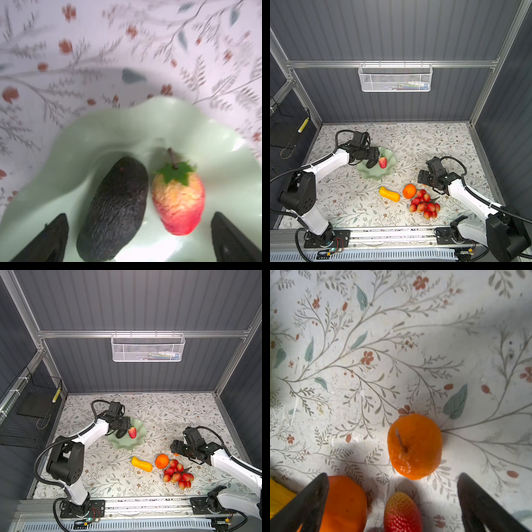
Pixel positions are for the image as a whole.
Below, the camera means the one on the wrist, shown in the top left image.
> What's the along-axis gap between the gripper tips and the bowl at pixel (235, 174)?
6.2 centimetres
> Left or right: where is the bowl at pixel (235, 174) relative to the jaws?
right
